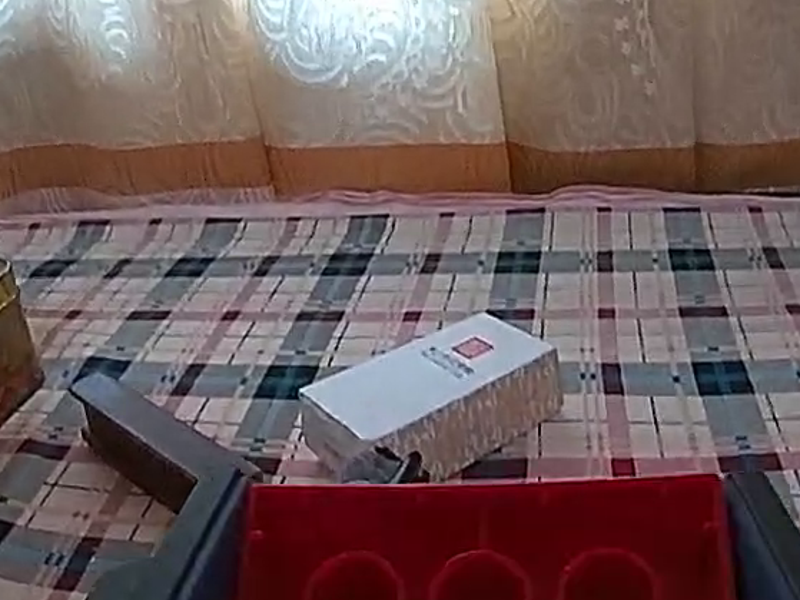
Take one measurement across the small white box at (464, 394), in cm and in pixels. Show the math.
Actual size ≈ 8.4 cm
Edge pixels: (318, 454), (556, 357)
Apparent size = √((556 - 318)² + (454 - 357)²) = 257 px
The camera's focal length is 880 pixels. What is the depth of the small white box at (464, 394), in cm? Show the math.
Distance = focal length × actual size / apparent size = 880 × 8.4 / 257 = 28.8 cm
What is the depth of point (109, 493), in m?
0.270
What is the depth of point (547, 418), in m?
0.301
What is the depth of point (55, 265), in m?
0.444
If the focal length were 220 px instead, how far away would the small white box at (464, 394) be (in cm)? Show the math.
Distance = focal length × actual size / apparent size = 220 × 8.4 / 257 = 7.2 cm
